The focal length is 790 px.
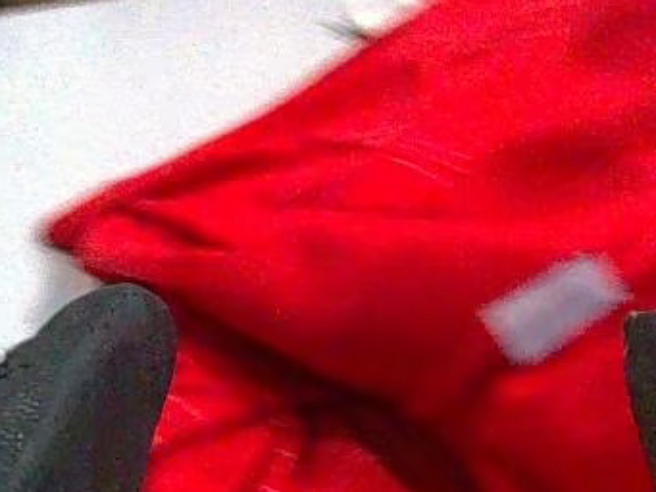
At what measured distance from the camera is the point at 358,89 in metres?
0.299

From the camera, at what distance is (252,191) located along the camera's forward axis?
266mm

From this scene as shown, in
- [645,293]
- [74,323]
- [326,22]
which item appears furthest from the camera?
[326,22]

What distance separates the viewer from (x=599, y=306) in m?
0.175

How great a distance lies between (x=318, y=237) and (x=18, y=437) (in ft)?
0.503

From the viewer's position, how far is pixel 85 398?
7.1 centimetres

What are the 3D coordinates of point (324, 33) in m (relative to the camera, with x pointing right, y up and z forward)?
(-0.004, 0.166, 0.616)

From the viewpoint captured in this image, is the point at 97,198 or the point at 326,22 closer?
the point at 97,198

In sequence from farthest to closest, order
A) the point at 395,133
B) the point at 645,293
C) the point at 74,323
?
1. the point at 395,133
2. the point at 645,293
3. the point at 74,323

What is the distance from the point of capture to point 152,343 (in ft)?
0.304

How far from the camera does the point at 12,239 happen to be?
0.328 meters

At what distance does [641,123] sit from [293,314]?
4.59 inches

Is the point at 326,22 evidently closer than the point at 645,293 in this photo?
No

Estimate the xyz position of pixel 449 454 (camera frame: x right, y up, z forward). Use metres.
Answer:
(0.032, -0.056, 0.203)

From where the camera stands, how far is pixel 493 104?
0.864 feet

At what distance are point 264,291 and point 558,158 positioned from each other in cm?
9.6

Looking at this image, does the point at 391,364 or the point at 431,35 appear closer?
the point at 391,364

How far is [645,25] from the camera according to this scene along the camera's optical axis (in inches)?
10.14

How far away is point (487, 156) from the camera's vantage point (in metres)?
0.243

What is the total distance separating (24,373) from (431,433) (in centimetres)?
15.2

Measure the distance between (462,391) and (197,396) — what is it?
76mm

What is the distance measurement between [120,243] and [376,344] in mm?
110

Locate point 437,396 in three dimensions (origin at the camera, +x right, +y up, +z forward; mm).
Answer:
(28, -39, 196)
